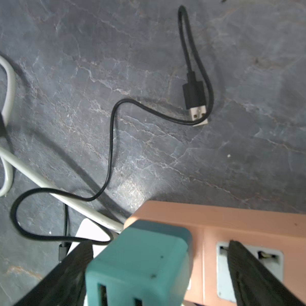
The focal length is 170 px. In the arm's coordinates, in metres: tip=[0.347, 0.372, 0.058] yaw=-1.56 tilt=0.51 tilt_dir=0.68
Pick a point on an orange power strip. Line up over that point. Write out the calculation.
Orange power strip: at (292, 232)
Where the gripper would land: (162, 249)
Offset right in the image: about 0.066 m
Offset up in the image: about 0.011 m
Image right, in the arm's axes = (cos(yaw), sin(yaw)) = (cos(-1.56), sin(-1.56)) = (0.011, -1.000)
Image up, in the arm's axes = (-sin(yaw), cos(yaw)) = (1.000, 0.011)
Move = offset right * image right + offset up * image up = 0.066 * (0.011, -1.000) + 0.011 * (1.000, 0.011) = (0.012, -0.066) m
Target = tip + move = (0.347, 0.372) + (0.012, -0.066) = (0.359, 0.306) m
Length of the move = sqrt(0.012^2 + (-0.066)^2) = 0.067 m
Already lined up (within 0.02 m)? 0.067 >= 0.02, so no
